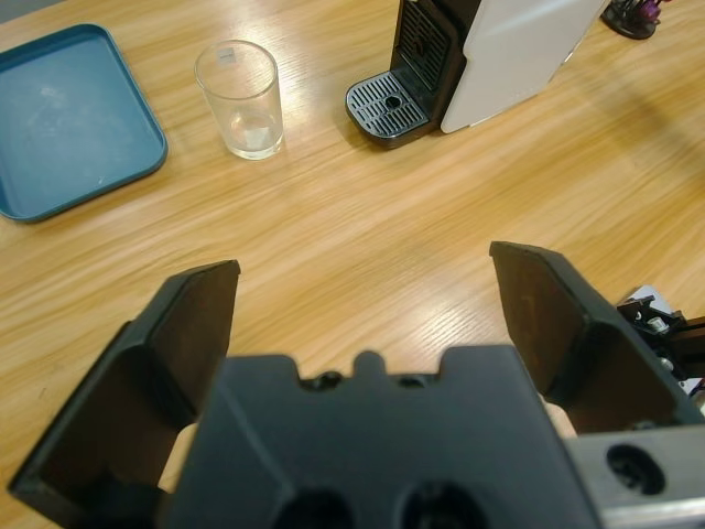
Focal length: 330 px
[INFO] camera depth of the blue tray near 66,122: 35 centimetres
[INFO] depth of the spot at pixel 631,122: 45 centimetres
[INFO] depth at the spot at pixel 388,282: 34 centimetres
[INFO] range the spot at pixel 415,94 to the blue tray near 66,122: 38 centimetres
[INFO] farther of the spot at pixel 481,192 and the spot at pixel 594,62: The spot at pixel 594,62
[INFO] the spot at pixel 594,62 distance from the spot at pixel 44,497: 69 centimetres
